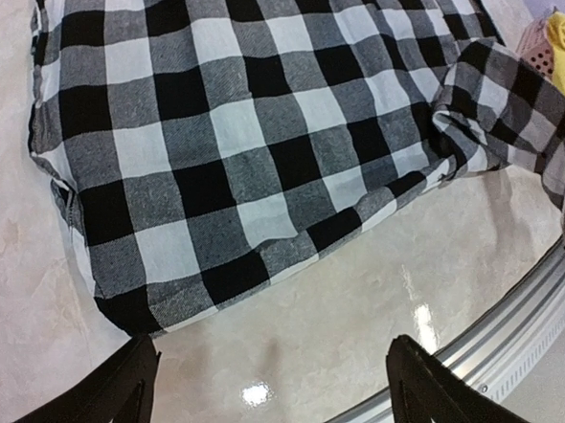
pointing at the cloth near [236, 117]: required horizontal and vertical move Answer: It needs 2.8 cm to the left and 3.3 cm up.
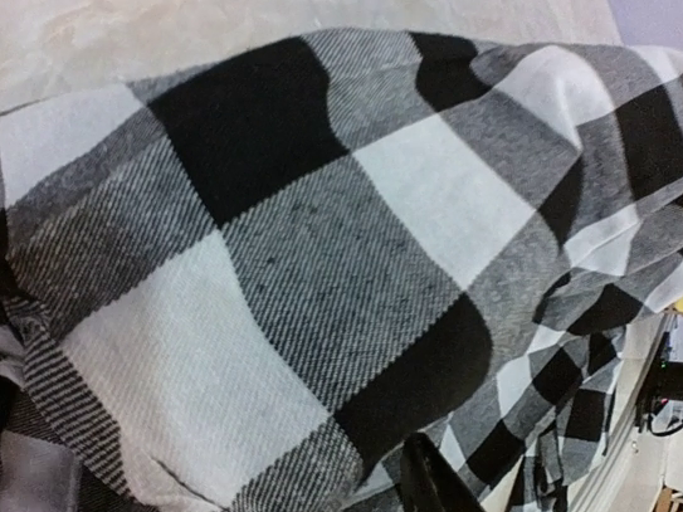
pointing at the cloth near [240, 271]: required horizontal and vertical move Answer: It needs 1.6 cm to the left and 4.9 cm up.
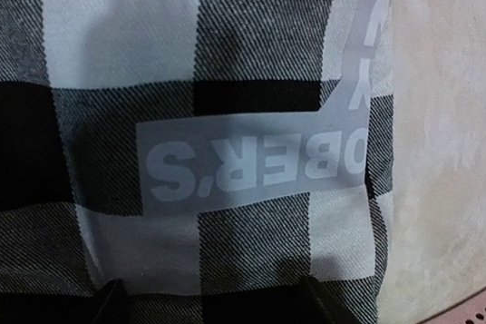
pointing at the cloth near [238, 33]: required horizontal and vertical move Answer: It needs 0.6 cm to the right and 7.9 cm up.
